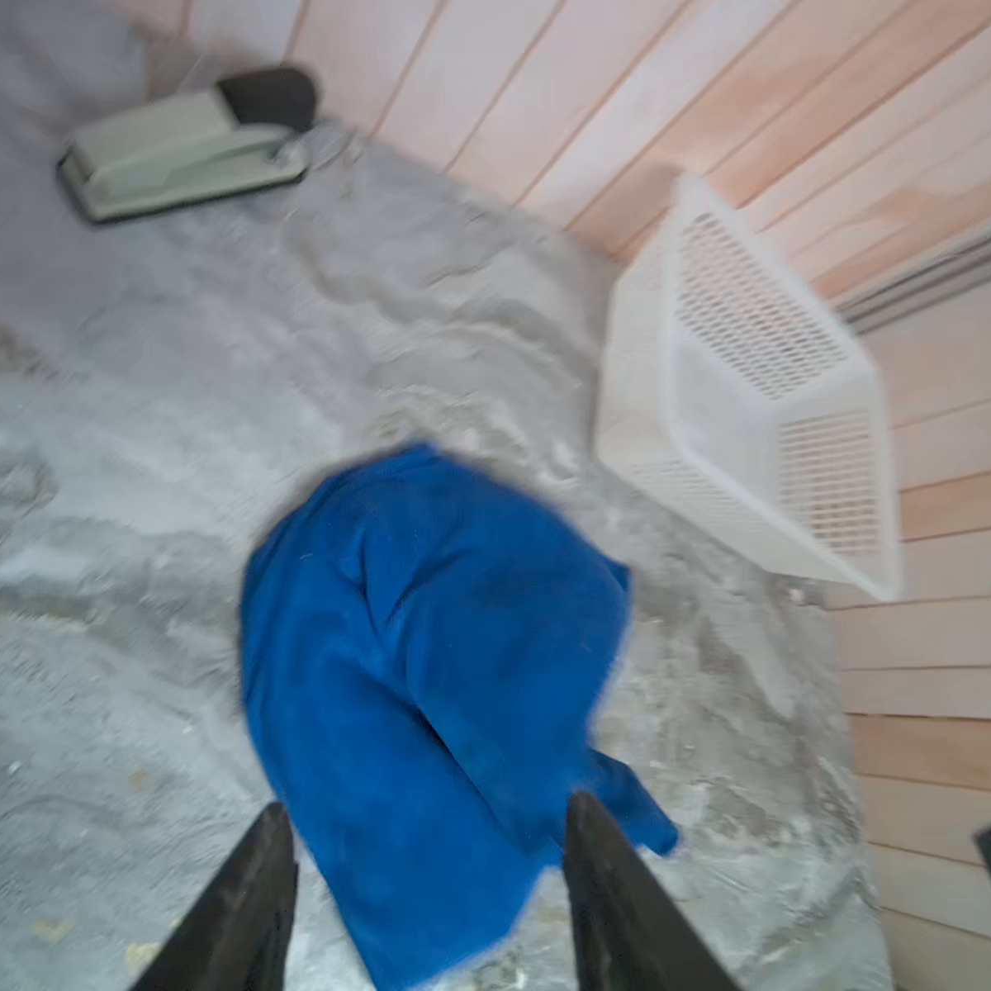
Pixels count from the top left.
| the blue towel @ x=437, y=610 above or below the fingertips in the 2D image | above |
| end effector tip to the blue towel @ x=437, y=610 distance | 22.1 cm |
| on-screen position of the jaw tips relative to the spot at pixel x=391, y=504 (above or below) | below |
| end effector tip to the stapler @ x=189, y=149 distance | 34.5 cm |
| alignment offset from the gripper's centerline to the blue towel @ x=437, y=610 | 0.7 cm to the right and 10.1 cm down |
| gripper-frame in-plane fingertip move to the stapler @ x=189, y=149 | 12.9 cm to the left and 11.6 cm up |
